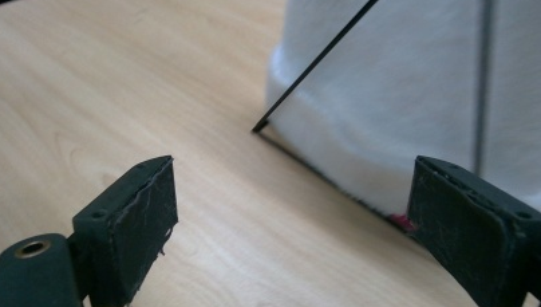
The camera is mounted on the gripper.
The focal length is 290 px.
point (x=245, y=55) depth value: 34.1 centimetres
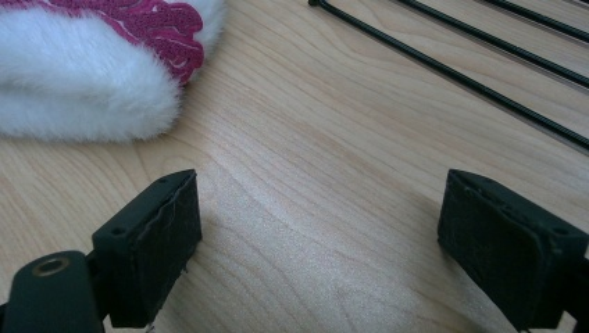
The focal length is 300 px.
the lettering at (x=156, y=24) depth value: 11.1 centimetres
